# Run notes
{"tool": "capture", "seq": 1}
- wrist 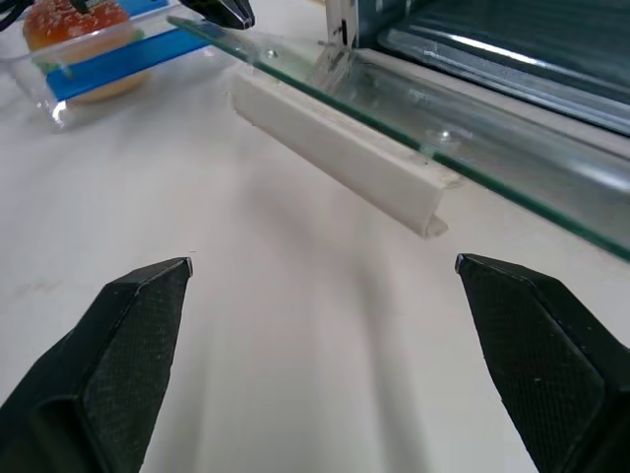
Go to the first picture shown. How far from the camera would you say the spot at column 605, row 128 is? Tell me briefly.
19.0 centimetres, roughly.
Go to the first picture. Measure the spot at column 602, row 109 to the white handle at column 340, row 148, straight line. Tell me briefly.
15.5 centimetres
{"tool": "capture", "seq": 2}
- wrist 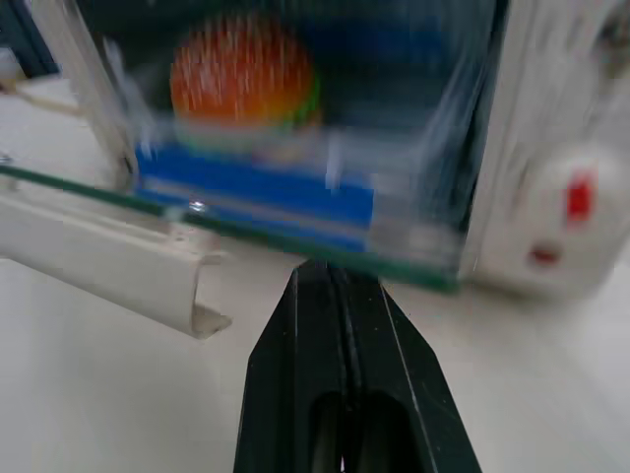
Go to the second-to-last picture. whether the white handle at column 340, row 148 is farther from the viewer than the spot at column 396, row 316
No
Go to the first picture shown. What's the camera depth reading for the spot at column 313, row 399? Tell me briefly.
Depth: 15.3 centimetres.
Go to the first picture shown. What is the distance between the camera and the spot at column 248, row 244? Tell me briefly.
Roughly 21.1 centimetres.
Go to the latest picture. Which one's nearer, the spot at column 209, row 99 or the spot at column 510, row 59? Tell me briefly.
The spot at column 510, row 59.
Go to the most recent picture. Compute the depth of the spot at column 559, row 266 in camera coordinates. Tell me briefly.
16.3 centimetres from the camera.
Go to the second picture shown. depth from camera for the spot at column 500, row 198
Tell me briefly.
15.6 centimetres.
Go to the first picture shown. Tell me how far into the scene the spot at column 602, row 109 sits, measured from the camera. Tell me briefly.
About 19.9 centimetres.
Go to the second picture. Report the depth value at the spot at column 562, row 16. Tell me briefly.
11.4 centimetres, roughly.
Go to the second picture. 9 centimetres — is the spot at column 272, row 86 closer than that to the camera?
No
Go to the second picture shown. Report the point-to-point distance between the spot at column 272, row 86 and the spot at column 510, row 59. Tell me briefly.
~13.9 centimetres
